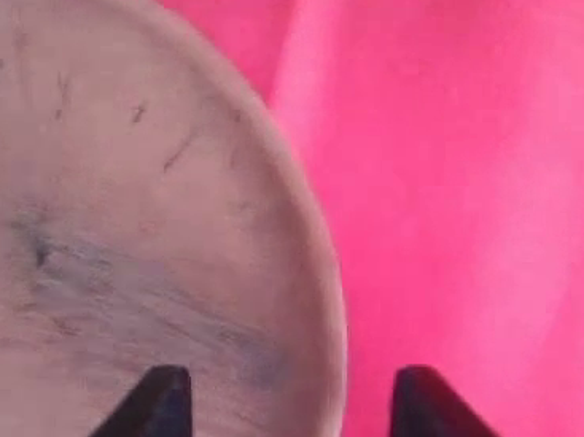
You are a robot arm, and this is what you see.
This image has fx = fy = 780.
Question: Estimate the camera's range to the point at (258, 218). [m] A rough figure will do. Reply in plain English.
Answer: The z-distance from the camera to the point at (258, 218) is 0.15 metres.

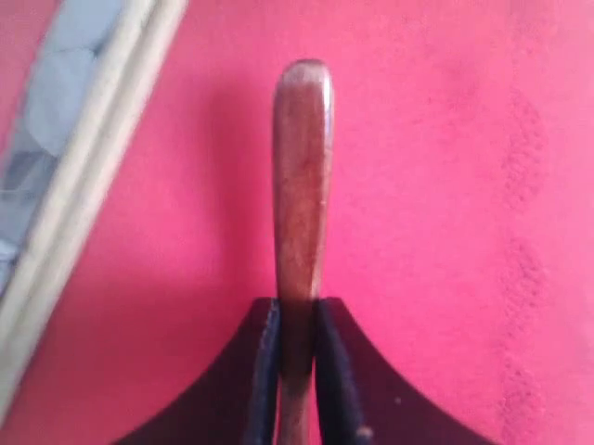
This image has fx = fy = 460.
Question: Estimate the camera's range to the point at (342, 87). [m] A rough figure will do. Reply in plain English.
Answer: The z-distance from the camera to the point at (342, 87) is 0.12 metres.

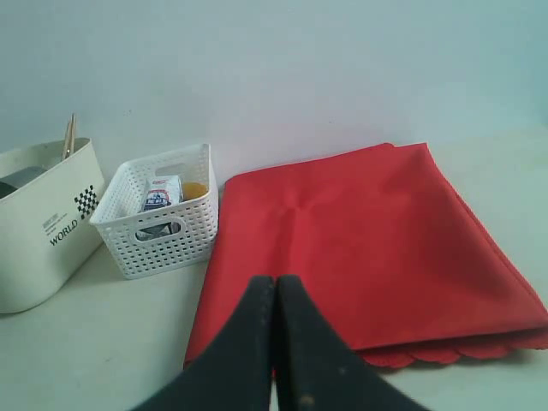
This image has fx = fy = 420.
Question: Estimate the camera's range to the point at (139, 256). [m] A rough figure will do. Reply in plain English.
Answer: The z-distance from the camera to the point at (139, 256) is 0.51 metres.

